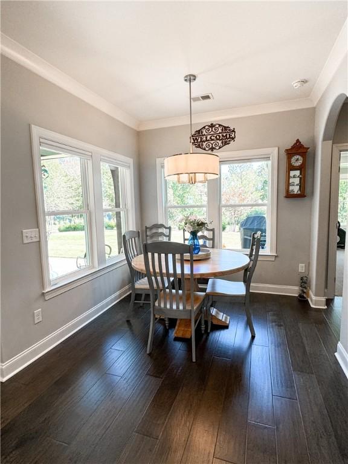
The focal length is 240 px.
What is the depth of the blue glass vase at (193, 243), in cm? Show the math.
Opposite edges: (191, 231), (196, 254)
True size ≈ 27.9 cm
Size in pixels = √((196 - 191)² + (254 - 231)²) = 24 px
Depth = focal length · true size / size in pixels = 240 · 27.9 / 24 = 279.0 cm
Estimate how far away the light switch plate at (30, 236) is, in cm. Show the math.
Opposite edges: (22, 236), (39, 236)
True size ≈ 15.4 cm
Size in pixels = 39 - 22 = 17 px
Depth = focal length · true size / size in pixels = 240 · 15.4 / 17 = 217.4 cm
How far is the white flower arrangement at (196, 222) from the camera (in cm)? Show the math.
Opposite edges: (180, 220), (209, 229)
True size ≈ 34.0 cm
Size in pixels = √((209 - 180)² + (229 - 220)²) = 30 px
Depth = focal length · true size / size in pixels = 240 · 34.0 / 30 = 272.0 cm
